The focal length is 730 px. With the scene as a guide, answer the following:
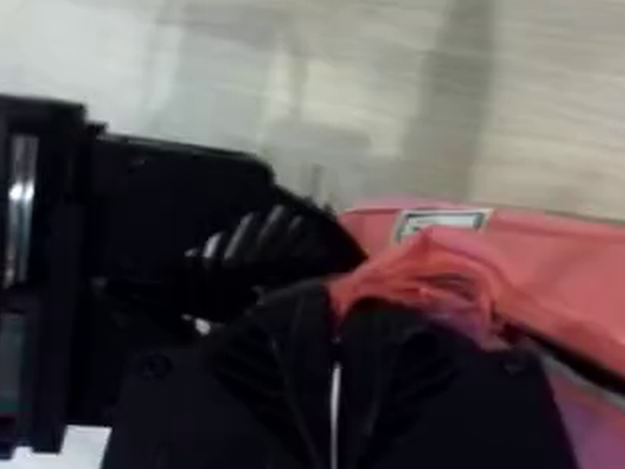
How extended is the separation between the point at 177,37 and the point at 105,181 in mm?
201

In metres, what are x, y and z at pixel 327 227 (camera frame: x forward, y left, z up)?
(0.236, -0.005, 0.002)

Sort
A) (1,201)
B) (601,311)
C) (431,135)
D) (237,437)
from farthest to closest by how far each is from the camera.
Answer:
(431,135)
(601,311)
(1,201)
(237,437)

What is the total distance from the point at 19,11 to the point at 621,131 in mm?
362

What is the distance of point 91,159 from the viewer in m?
0.21

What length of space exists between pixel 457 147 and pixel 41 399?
188 millimetres

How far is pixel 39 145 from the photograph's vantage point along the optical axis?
0.19 meters

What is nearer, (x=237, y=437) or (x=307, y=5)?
(x=237, y=437)

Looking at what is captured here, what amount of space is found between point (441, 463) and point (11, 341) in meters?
0.13

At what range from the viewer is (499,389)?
13.9 cm

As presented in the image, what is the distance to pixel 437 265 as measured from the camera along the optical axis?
0.22m

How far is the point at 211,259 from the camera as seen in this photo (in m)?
0.22

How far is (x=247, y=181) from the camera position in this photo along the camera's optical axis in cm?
22.0

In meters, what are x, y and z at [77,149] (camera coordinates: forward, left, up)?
(0.203, 0.064, 0.023)

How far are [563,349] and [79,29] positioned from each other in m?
0.34

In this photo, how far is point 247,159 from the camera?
21.9 cm

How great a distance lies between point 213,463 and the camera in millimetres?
128

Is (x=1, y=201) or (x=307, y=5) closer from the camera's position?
(x=1, y=201)

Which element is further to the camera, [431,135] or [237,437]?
[431,135]

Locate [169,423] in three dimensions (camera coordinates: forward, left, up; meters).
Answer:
(0.137, 0.027, -0.035)

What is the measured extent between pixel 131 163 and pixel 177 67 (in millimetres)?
192

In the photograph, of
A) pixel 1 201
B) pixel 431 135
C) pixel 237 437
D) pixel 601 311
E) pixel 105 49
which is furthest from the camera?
pixel 105 49

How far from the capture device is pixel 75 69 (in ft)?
1.41
